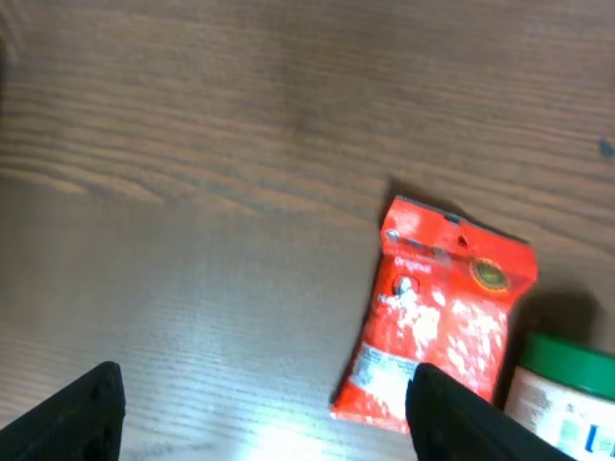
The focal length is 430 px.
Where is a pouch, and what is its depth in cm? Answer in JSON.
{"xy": [442, 314], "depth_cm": 28.8}
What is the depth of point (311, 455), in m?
0.33
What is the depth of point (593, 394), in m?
0.26
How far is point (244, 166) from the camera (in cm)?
32.6
